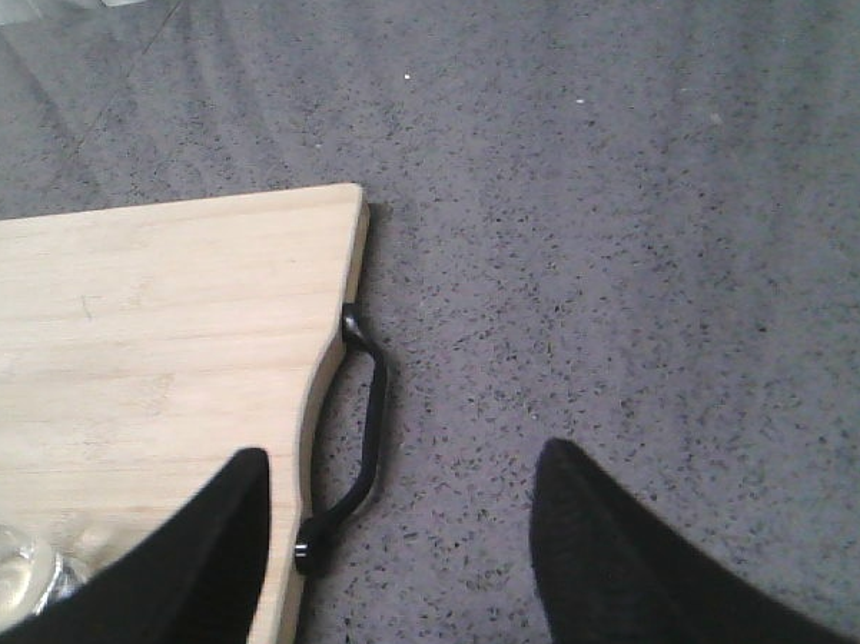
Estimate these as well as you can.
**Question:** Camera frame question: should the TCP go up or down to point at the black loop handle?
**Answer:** Down.

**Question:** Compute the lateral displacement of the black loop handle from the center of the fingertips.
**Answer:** Left by 1.2 in.

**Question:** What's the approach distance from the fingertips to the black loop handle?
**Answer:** 3.5 in.

